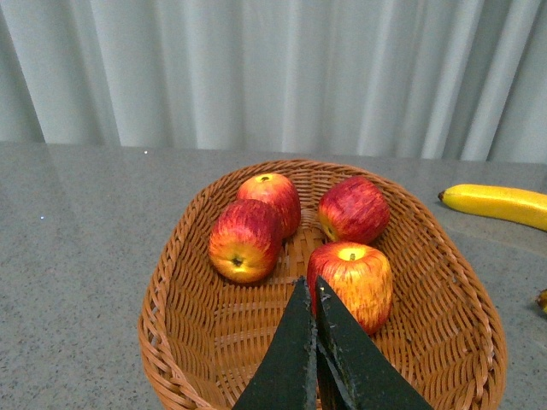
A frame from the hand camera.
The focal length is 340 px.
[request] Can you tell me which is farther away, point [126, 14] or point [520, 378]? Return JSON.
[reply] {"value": "point [126, 14]"}
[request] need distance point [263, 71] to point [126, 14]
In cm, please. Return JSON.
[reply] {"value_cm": 23.9}
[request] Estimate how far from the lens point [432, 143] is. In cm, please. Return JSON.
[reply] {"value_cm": 62.0}
